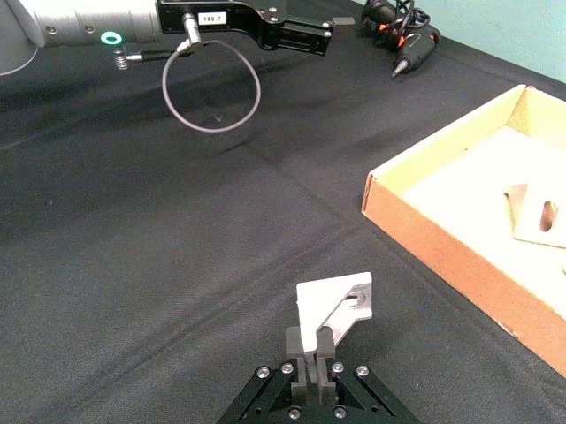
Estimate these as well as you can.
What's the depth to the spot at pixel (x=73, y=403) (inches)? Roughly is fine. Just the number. 7
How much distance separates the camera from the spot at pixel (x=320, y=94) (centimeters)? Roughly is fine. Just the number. 38
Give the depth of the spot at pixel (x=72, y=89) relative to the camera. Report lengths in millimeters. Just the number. 386
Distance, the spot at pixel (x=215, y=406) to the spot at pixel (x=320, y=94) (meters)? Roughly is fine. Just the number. 0.32
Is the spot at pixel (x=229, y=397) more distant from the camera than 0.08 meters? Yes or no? Yes
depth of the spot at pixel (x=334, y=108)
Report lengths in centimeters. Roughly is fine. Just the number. 37
